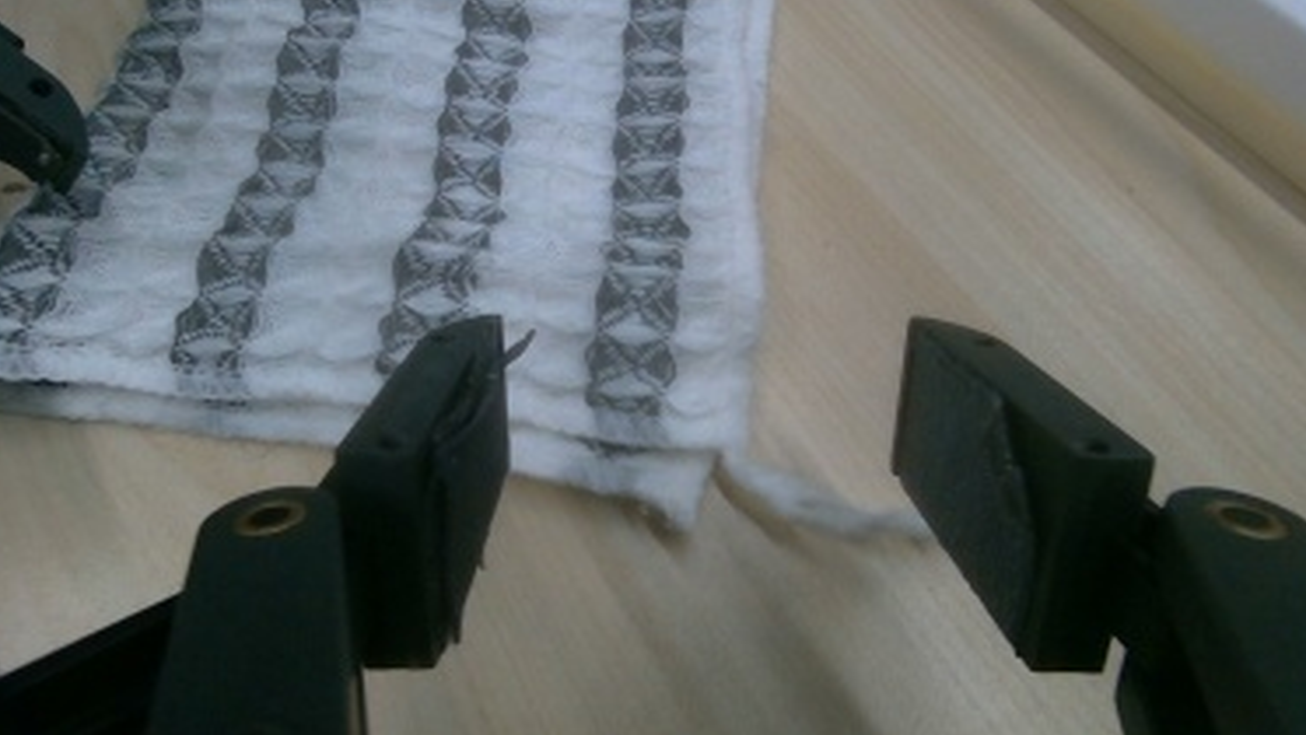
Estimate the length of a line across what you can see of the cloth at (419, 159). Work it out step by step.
Real span ~ 13.3 cm
Edge pixels: (100, 104), (755, 218)
Span in the image = sqrt((755 - 100)**2 + (218 - 104)**2) = 665 px
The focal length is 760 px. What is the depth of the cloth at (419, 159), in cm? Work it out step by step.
Depth = focal length * real span / span in the image = 760 * 13.3 / 665 = 15.2 cm
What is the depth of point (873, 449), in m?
0.128
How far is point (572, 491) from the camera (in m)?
0.125
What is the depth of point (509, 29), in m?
0.164
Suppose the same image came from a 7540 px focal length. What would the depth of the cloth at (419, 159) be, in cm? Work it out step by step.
Depth = focal length * real span / span in the image = 7540 * 13.3 / 665 = 150.8 cm
